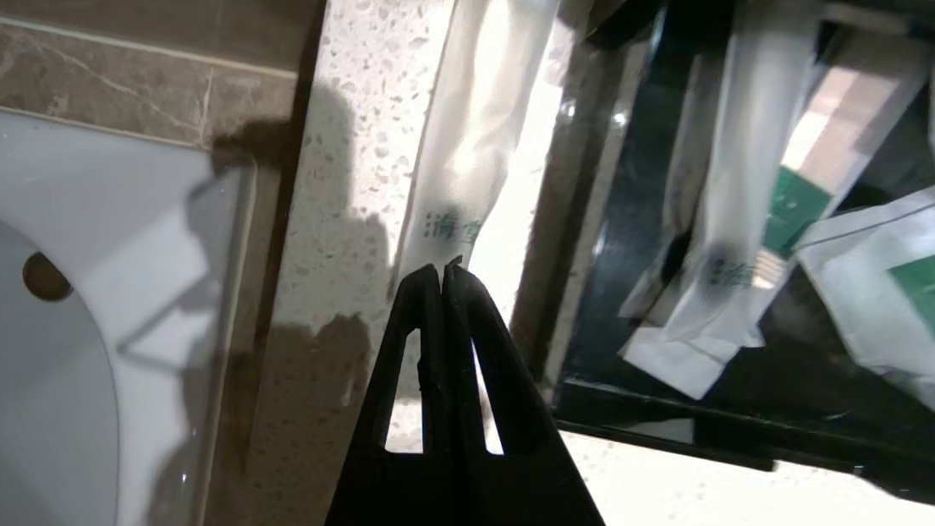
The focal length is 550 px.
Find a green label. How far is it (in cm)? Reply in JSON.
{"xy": [798, 201], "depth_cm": 20.5}
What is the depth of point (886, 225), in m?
0.20
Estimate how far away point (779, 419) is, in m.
0.23
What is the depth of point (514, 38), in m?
0.20
